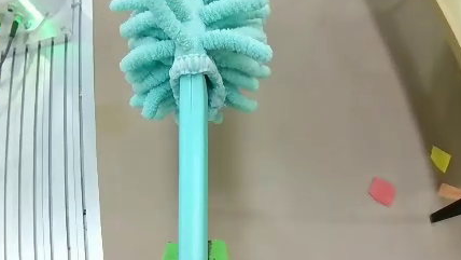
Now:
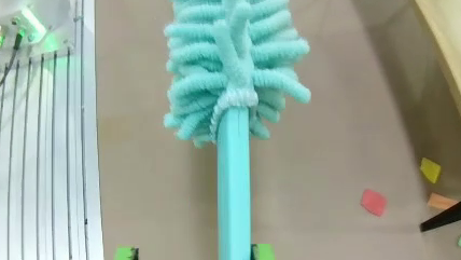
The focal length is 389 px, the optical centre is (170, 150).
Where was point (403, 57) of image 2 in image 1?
[410, 43]
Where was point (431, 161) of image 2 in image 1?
[441, 150]
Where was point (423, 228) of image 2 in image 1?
[433, 218]
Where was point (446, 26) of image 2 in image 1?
[457, 9]
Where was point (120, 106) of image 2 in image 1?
[118, 92]
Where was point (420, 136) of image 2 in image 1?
[429, 124]
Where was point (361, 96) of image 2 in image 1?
[368, 82]
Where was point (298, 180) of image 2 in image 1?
[304, 169]
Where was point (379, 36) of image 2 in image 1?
[386, 21]
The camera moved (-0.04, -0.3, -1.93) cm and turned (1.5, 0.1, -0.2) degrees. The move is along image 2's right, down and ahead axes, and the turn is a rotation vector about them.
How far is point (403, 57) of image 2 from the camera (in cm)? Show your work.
Match in image 1: (410, 43)
Lens distortion: too large to triangulate
Depth ≈ 49.4 cm
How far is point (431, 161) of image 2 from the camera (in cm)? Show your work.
Match in image 1: (441, 150)
Lens distortion: too large to triangulate
Depth ≈ 43.2 cm
